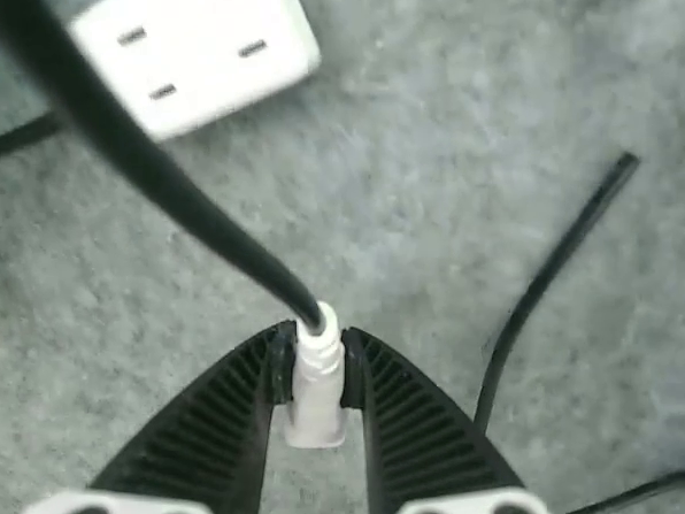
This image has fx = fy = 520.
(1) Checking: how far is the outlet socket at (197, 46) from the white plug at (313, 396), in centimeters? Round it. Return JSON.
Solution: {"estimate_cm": 8}
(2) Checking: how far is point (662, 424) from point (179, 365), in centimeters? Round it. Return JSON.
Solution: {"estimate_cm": 16}
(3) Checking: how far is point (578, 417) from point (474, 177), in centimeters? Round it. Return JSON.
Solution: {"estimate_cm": 9}
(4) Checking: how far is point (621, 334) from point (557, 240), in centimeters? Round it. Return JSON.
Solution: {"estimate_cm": 4}
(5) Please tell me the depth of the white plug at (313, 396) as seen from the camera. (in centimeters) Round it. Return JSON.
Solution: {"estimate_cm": 12}
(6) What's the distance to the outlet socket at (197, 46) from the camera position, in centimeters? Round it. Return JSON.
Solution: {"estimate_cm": 11}
